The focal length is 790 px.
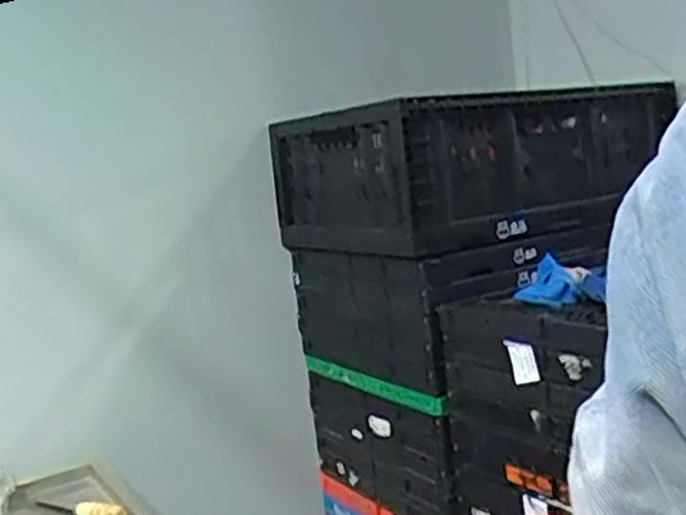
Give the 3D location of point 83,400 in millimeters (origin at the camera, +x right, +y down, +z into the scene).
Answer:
(-450, 248, 1363)

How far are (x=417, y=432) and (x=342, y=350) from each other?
173mm

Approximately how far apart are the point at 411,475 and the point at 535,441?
267 millimetres

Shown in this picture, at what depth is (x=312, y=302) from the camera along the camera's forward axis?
1.32 meters

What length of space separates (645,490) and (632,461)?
1.1 cm

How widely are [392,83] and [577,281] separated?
1.580 ft

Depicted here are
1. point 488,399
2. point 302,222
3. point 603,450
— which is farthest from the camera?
point 302,222

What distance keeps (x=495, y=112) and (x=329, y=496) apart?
76.5 centimetres

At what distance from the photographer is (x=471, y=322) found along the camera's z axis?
42.59 inches

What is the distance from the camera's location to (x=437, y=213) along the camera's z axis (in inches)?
42.32

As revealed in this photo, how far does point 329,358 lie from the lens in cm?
129.6

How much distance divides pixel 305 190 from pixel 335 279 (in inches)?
6.18

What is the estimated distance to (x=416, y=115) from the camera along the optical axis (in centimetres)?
102.9

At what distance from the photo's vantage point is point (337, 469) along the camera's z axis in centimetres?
139.5

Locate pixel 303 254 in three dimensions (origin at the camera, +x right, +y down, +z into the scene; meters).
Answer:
(-0.067, -0.005, 1.351)

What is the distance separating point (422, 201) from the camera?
1055 millimetres

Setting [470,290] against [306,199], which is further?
[306,199]

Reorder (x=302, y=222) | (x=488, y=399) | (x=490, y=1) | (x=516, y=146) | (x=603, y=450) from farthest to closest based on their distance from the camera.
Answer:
(x=490, y=1), (x=302, y=222), (x=516, y=146), (x=488, y=399), (x=603, y=450)

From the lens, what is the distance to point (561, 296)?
0.98 metres

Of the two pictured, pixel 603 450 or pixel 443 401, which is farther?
pixel 443 401

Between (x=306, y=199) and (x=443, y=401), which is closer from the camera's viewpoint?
(x=443, y=401)

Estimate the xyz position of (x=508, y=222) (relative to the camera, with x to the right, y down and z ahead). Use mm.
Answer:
(243, -52, 1157)

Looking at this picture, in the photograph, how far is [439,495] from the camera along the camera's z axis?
3.710 feet
